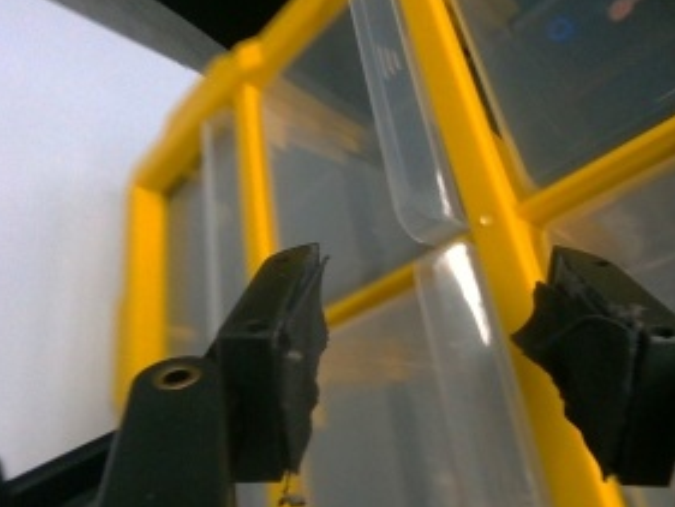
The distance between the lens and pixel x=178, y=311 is 25.5 cm.
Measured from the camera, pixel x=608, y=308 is 7.1 cm away.
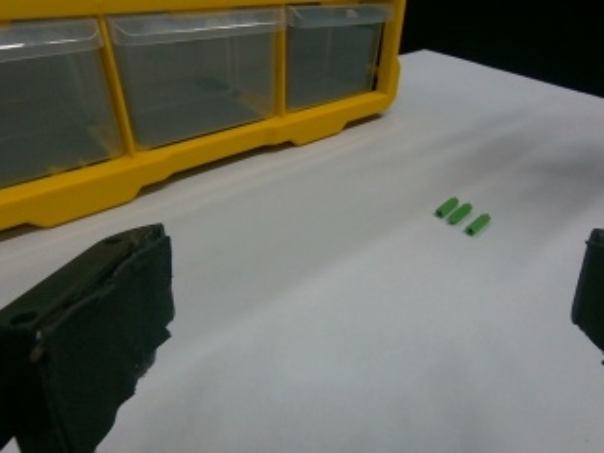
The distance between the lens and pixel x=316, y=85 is 34.5 cm.
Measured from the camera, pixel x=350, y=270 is 22.5 cm away.
